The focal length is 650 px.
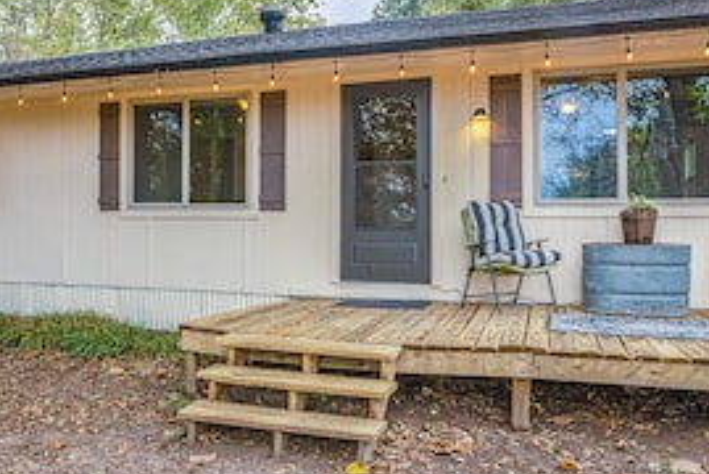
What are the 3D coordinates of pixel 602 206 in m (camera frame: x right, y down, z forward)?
(2.03, -0.26, 5.69)

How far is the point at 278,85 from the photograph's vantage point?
6.19 meters

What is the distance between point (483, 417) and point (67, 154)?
5168 mm

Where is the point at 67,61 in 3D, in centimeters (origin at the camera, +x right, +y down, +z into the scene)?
(-324, -195, 687)

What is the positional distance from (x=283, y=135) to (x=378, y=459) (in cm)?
356

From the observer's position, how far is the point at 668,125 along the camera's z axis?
5.68 meters

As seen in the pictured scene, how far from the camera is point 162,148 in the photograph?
658cm

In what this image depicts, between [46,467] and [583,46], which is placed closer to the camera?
[46,467]

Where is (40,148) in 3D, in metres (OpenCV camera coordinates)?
(-3.54, -0.99, 6.87)

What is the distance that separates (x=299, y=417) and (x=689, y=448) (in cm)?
218

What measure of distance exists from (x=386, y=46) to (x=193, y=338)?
9.18 ft

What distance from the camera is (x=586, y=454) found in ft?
12.1

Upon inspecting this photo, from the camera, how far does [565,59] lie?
221 inches

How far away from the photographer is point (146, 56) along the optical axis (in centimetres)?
682

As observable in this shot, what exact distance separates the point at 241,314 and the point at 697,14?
3.95m

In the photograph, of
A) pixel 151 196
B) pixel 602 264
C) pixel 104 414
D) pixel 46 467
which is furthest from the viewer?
pixel 151 196

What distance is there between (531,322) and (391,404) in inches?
48.3

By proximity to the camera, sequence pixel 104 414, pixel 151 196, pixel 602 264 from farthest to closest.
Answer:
1. pixel 151 196
2. pixel 602 264
3. pixel 104 414

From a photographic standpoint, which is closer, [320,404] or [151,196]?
[320,404]

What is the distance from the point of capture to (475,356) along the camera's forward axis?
13.1 feet

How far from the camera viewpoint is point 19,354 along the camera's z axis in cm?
574

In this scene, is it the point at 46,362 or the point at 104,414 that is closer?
the point at 104,414

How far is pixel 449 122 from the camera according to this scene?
5.94 m
